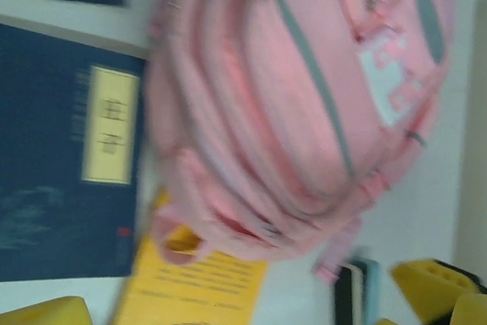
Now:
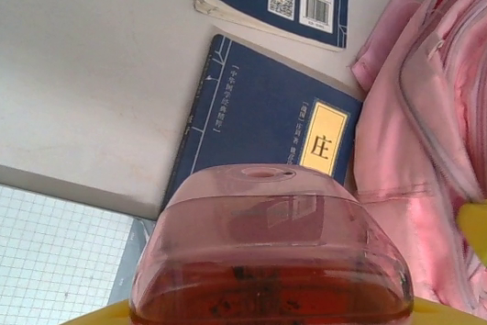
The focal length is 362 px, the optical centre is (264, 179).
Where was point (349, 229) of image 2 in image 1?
moved
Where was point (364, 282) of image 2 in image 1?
moved
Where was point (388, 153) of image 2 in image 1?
[169, 109]
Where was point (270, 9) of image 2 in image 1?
out of view
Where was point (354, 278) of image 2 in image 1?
moved
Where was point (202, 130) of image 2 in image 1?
out of view
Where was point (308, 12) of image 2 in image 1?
out of view
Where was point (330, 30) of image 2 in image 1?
out of view
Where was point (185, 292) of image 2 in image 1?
moved
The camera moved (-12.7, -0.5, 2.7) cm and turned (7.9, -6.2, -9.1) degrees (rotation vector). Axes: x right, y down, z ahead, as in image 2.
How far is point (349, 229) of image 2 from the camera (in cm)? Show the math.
Match in image 1: it moved, so can't triangulate
Depth ≈ 7.5 cm
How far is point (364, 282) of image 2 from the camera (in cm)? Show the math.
Match in image 1: it moved, so can't triangulate
Depth ≈ 6.3 cm
